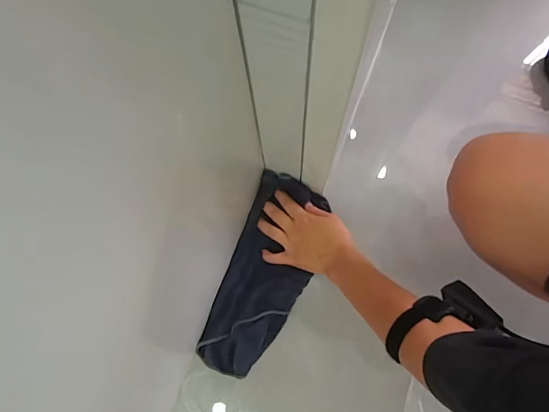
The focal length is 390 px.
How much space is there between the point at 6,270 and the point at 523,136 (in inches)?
26.91

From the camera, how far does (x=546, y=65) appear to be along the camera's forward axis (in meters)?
0.75

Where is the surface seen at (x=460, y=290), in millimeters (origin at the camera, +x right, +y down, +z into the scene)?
(215, 98, 457)

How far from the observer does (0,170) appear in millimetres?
560

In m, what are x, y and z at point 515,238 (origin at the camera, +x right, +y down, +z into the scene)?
(0.250, 0.033, 0.408)

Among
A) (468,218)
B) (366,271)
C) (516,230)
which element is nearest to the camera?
(516,230)

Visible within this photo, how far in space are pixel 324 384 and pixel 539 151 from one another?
0.43 meters

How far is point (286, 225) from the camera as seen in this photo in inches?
24.13

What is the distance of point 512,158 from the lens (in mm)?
410

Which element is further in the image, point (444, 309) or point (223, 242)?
point (223, 242)

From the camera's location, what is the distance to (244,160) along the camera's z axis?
62.4 cm

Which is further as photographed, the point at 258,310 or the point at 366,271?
the point at 258,310

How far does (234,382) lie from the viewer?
590 millimetres

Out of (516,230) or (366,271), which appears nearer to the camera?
(516,230)

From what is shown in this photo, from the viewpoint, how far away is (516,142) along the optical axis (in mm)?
423

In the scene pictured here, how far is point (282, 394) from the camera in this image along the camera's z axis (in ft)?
1.94

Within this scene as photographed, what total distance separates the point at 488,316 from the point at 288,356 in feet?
0.99

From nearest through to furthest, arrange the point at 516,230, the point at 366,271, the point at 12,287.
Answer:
the point at 516,230, the point at 366,271, the point at 12,287

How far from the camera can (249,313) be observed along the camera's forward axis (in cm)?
58.9

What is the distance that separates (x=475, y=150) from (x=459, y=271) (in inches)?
9.97

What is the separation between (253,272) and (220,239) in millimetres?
76

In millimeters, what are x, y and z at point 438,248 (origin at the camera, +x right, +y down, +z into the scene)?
(272, 71, 653)

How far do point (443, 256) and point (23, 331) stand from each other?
0.65 metres
